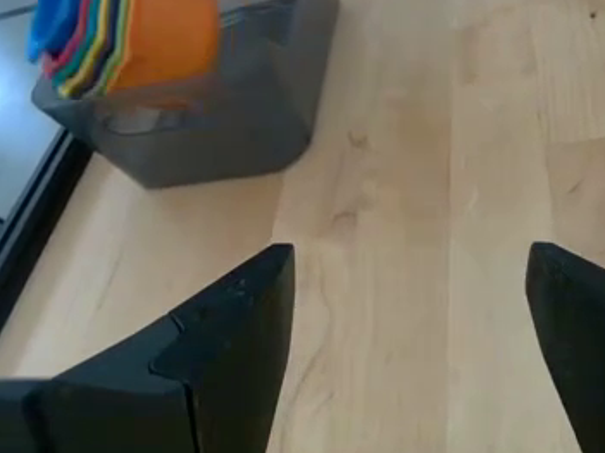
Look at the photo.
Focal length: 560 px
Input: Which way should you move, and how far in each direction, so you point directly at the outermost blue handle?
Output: left by 0.156 meters and up by 0.038 meters
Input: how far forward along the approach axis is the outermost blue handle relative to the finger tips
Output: ~0.172 meters
